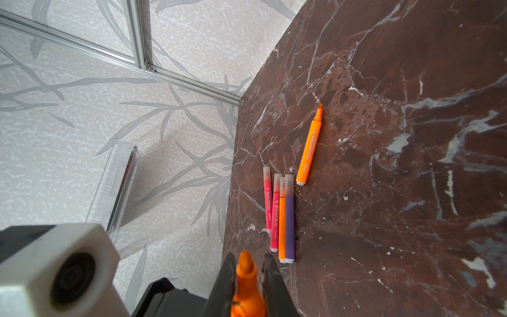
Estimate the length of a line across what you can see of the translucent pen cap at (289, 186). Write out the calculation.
Actual span ≈ 3.5 cm
Opposite edges: (289, 174), (289, 195)
Span in pixels = 195 - 174 = 21 px
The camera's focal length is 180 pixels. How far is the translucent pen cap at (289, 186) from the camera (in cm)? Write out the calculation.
Depth = focal length · actual span / span in pixels = 180 · 3.5 / 21 = 30.0 cm
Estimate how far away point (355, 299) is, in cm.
18.7
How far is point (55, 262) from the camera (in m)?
0.064
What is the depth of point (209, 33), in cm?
54.3
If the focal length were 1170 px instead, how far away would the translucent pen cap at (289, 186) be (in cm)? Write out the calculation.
Depth = focal length · actual span / span in pixels = 1170 · 3.5 / 21 = 195.0 cm
